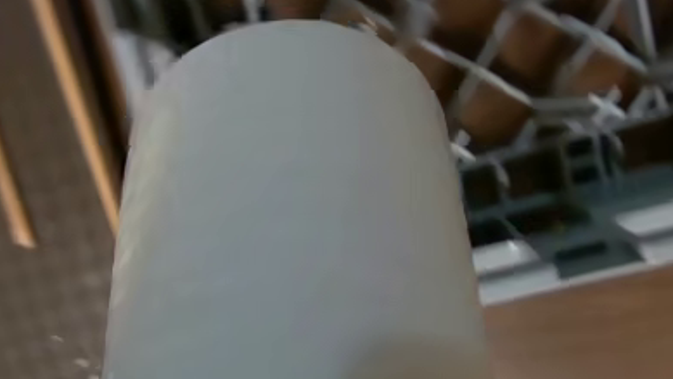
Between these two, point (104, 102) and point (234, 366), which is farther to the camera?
point (104, 102)

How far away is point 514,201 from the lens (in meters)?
0.293

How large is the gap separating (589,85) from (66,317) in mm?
319

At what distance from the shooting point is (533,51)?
29.4 centimetres

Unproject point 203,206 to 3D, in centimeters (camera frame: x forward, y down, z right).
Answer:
(8.1, 0.3, -2.0)

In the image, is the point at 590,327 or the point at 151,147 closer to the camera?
the point at 151,147

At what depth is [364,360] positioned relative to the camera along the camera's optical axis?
70 mm

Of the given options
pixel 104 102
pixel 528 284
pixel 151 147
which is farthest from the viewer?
pixel 104 102

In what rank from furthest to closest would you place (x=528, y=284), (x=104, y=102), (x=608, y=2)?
(x=104, y=102)
(x=608, y=2)
(x=528, y=284)

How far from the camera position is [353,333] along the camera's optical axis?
0.235 ft

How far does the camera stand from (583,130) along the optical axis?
0.287m

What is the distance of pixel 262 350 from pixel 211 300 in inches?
0.40

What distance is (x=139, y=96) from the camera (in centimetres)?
20.9

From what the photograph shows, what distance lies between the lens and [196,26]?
0.289 meters

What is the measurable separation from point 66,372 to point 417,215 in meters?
0.324

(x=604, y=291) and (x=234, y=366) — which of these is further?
(x=604, y=291)

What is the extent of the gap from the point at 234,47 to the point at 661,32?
0.837 feet

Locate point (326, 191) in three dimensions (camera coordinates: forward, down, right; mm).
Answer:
(82, 0, -2)

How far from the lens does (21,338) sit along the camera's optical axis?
0.330 meters

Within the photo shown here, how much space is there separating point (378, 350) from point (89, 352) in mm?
313

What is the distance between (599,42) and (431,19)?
0.079 meters

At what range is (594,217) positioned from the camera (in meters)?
0.248

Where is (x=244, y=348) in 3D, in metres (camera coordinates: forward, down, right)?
(0.069, 0.020, -0.012)
